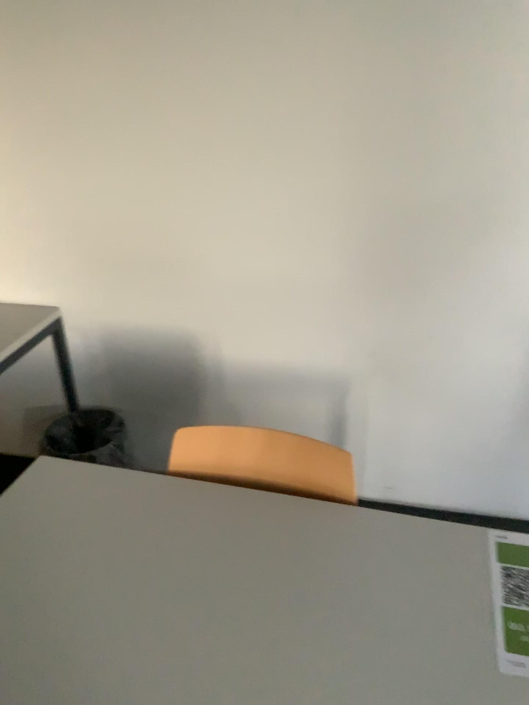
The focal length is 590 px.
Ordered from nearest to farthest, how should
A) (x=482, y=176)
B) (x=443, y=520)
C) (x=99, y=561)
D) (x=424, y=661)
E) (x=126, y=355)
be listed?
(x=424, y=661)
(x=99, y=561)
(x=443, y=520)
(x=482, y=176)
(x=126, y=355)

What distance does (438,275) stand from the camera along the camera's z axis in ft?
5.93

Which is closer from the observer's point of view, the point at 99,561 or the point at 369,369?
the point at 99,561

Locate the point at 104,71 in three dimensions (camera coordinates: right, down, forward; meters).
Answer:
(-0.47, -0.81, 1.76)

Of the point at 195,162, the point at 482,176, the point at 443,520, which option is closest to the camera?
the point at 443,520

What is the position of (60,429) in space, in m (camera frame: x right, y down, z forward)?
(-0.81, 0.34, 2.37)

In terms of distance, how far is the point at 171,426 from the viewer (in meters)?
2.29

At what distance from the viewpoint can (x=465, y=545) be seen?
1066 mm

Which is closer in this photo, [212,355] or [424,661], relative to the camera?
[424,661]

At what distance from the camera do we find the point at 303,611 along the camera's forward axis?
0.95 metres

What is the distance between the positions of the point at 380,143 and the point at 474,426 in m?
0.99

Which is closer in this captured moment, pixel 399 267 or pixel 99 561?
pixel 99 561

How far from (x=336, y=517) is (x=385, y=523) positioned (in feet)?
0.31

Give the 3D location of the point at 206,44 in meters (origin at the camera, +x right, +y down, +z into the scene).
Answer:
(-0.16, -0.85, 1.66)

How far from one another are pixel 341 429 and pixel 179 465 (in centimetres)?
94

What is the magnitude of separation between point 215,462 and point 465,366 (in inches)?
39.6

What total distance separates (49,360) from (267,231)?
1.05 metres

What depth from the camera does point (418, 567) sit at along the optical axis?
1029 mm

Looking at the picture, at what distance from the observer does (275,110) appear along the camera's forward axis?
1.70 metres

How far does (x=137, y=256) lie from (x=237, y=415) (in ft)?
2.26

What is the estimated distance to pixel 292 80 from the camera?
1.65 m

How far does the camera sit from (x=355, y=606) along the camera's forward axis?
961mm

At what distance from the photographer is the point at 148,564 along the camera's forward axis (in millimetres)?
1048
